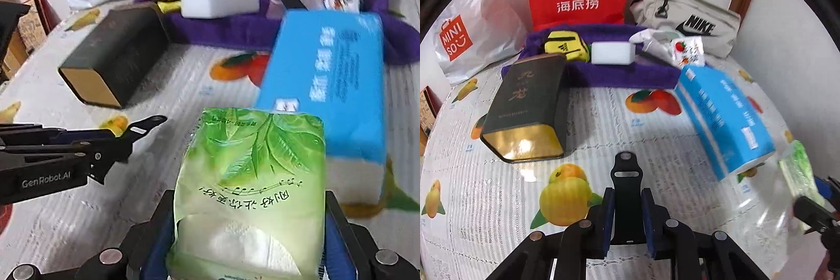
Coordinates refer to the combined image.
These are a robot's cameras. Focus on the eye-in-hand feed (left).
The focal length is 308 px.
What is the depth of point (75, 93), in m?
0.328
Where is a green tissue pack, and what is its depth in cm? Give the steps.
Pixel: (250, 194)
Edge pixels: (173, 205), (324, 219)
Span in the image = √((324 − 173)² + (219 − 205)²) = 152 px
True span ≈ 5.3 cm
Depth = focal length × true span / span in the image = 308 × 5.3 / 152 = 10.7 cm
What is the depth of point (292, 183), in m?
0.107
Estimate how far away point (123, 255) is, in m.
0.076
